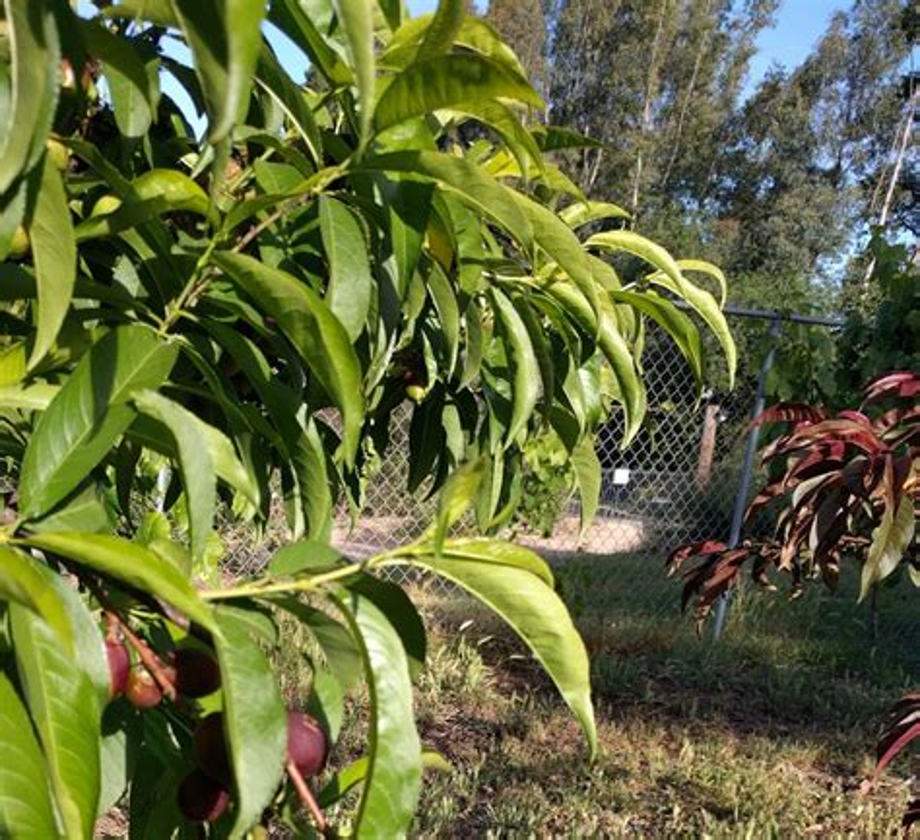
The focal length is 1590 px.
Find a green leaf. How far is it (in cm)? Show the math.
Position in the image: (385, 724)
Endpoints: (369, 600), (396, 837)
Apparent span = sqrt((396 - 369)^2 + (837 - 600)^2) = 239 px
Real span: about 12.0 cm
Depth = focal length * real span / apparent span = 1590 * 12.0 / 239 = 79.8 cm
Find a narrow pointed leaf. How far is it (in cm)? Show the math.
Position in the image: (51, 258)
Endpoints: (32, 367), (49, 156)
Apparent span = sqrt((49 - 32)^2 + (367 - 156)^2) = 212 px
Real span: about 10.6 cm
Depth = focal length * real span / apparent span = 1590 * 10.6 / 212 = 79.5 cm
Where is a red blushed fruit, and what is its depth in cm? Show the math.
Position in the image: (212, 749)
Endpoints: (206, 718), (222, 784)
Apparent span = sqrt((222 - 206)^2 + (784 - 718)^2) = 68 px
Real span: about 3.5 cm
Depth = focal length * real span / apparent span = 1590 * 3.5 / 68 = 81.8 cm
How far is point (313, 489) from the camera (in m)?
0.891
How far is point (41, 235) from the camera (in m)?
0.792
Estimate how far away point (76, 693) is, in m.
0.777
